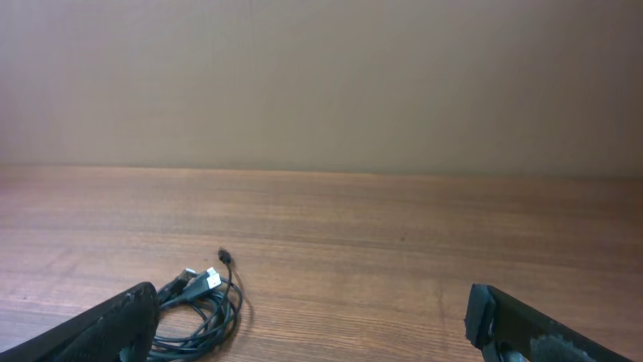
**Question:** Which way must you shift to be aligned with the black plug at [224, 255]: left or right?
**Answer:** left

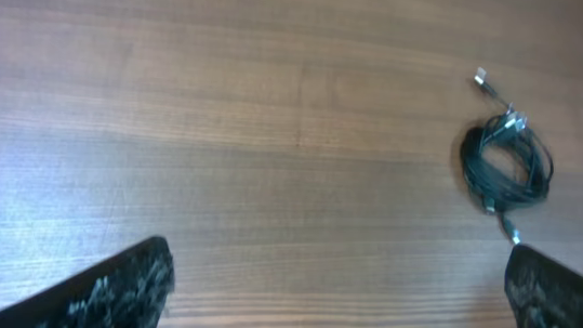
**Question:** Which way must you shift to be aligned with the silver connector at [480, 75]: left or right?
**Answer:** right

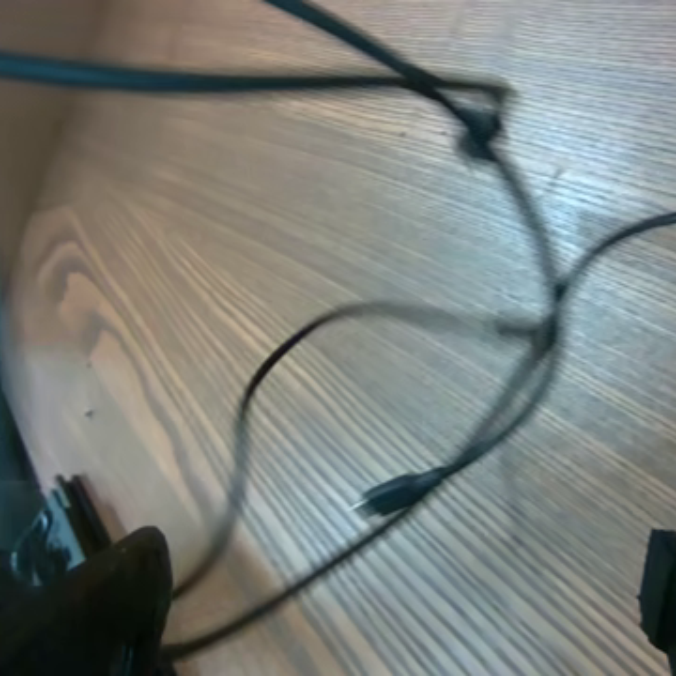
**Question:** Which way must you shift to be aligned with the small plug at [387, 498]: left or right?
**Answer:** left

